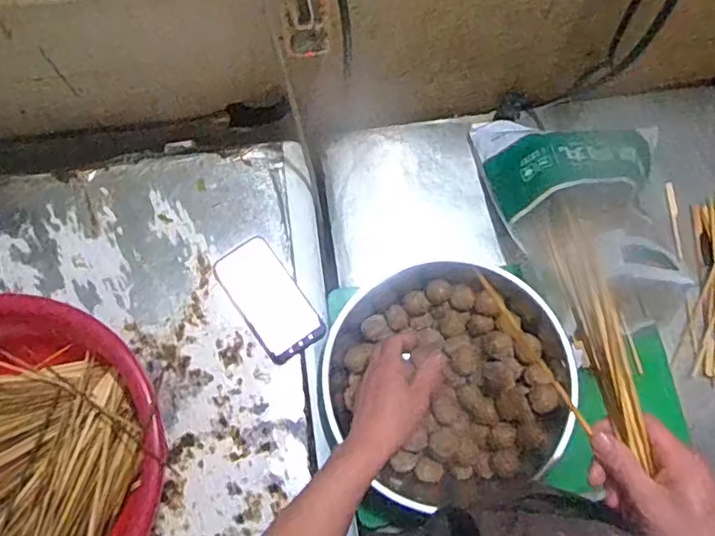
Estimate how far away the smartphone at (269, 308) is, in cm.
78.6
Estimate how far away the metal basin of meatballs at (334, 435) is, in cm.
75.7
